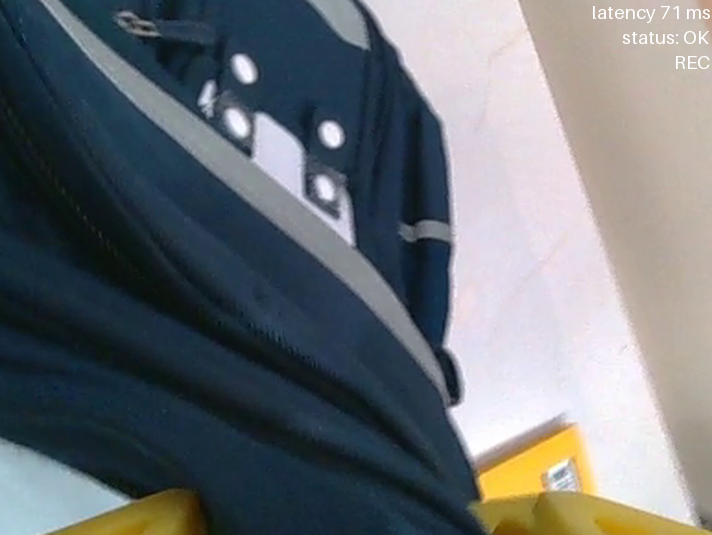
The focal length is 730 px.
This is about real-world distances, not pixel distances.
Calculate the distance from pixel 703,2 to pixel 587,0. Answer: 3.9 in
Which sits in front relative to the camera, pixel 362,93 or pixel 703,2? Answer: pixel 362,93
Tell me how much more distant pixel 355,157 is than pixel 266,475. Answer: 12.7 in
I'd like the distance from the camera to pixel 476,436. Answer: 19.6 in
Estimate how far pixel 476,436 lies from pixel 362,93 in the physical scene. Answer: 9.6 in
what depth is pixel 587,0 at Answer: 24.5 in
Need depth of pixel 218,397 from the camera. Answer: 4.1 in
